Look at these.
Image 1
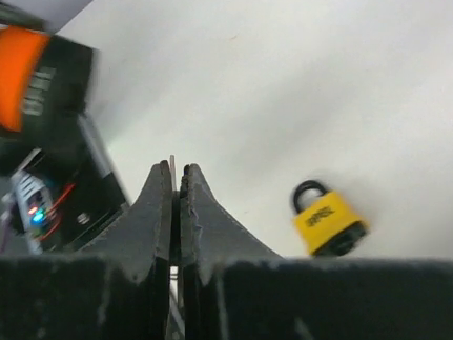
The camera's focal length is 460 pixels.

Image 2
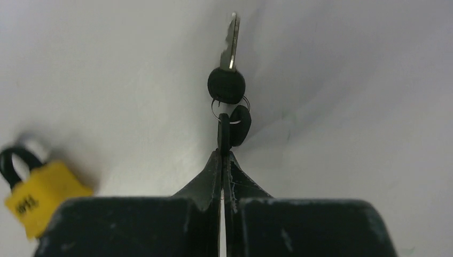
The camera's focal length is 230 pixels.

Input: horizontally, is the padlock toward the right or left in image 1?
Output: right
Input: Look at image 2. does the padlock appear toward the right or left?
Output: left
